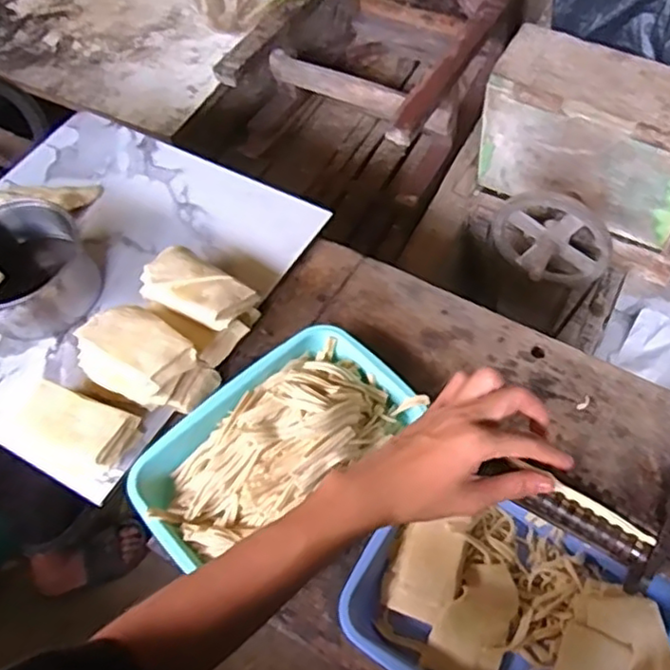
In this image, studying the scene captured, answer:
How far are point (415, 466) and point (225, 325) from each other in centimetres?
43.6

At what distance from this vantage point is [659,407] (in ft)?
2.43

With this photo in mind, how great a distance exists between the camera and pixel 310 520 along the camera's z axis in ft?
1.46

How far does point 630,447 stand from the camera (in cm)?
72.1

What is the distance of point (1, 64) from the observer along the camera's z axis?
5.292 ft

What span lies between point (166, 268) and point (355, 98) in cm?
78.6

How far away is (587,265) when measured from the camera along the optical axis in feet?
3.41

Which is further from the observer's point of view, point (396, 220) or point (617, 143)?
point (396, 220)

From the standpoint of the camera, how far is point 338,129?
1.63 metres

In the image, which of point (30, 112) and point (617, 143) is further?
point (30, 112)

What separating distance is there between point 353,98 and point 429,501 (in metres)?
1.19

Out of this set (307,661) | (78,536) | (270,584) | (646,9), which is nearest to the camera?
(270,584)

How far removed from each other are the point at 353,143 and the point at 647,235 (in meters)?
0.78

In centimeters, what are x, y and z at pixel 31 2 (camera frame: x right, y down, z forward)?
(-69.0, -76.8, 171.9)

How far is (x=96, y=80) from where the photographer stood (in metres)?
1.57

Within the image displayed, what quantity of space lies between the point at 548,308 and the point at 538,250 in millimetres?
213

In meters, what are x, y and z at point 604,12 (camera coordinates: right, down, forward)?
(0.418, -0.491, 0.994)

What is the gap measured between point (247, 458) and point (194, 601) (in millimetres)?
300

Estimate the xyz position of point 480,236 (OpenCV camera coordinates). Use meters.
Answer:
(0.279, -0.180, 1.209)

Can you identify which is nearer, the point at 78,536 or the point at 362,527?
the point at 362,527

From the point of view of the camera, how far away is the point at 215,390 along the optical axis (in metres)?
0.81

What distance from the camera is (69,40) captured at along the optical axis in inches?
64.19

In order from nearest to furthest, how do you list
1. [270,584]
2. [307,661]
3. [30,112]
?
[270,584] → [30,112] → [307,661]
